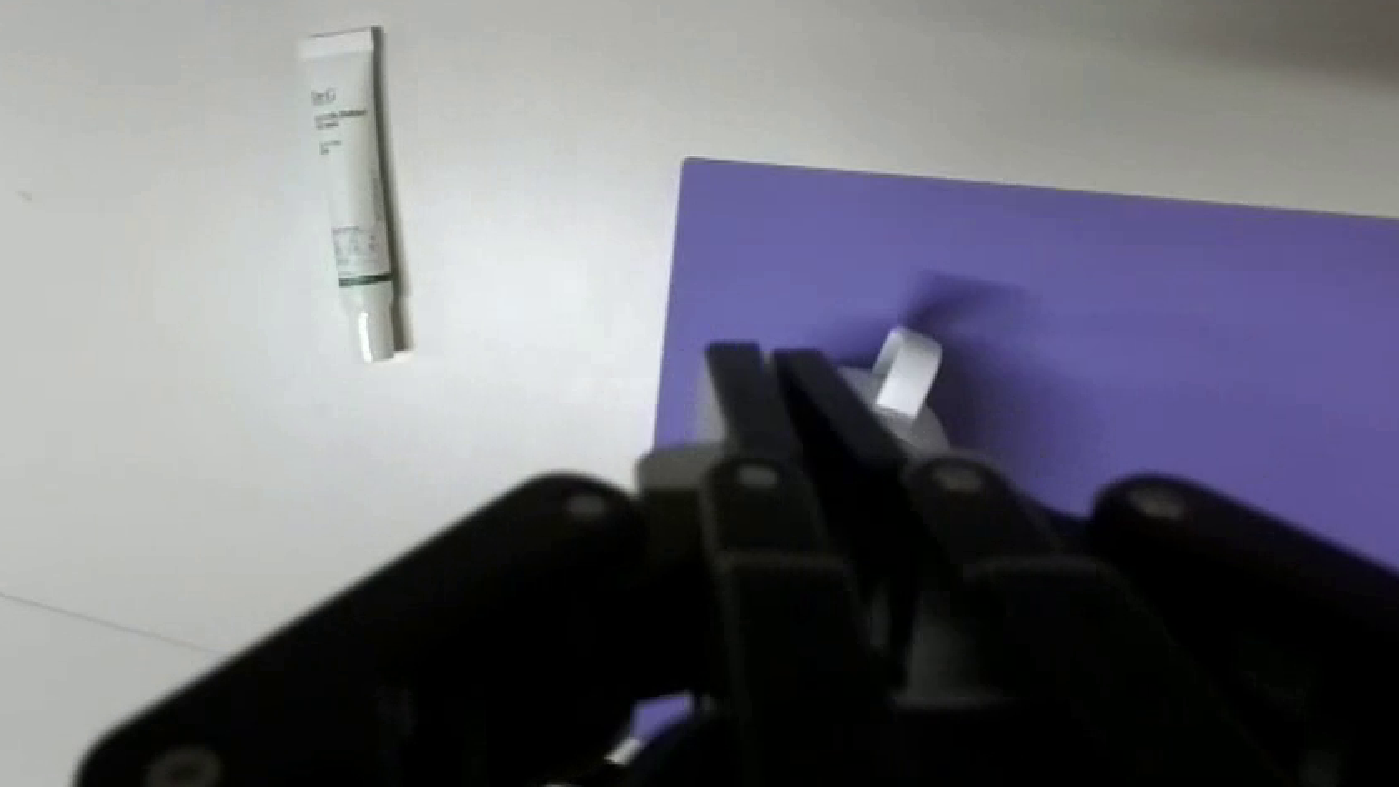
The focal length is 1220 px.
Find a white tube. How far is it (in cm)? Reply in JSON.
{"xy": [340, 57], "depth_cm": 52.9}
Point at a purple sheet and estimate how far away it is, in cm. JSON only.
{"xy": [1316, 361], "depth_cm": 45.7}
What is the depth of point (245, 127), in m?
0.55
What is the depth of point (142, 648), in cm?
60.4
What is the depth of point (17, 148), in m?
0.58
